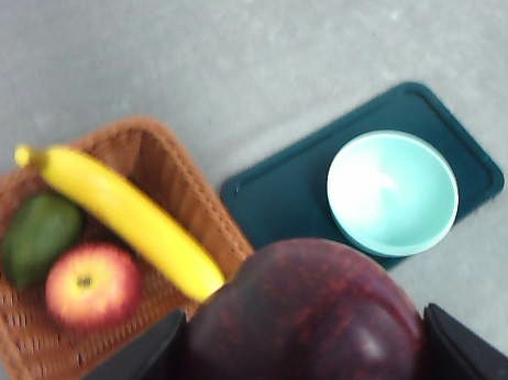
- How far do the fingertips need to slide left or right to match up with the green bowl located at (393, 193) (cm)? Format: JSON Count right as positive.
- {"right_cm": 8.6}
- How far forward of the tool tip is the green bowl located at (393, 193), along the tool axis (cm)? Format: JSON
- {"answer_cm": 37.2}
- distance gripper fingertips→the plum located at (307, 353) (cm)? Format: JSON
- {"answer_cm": 3.0}
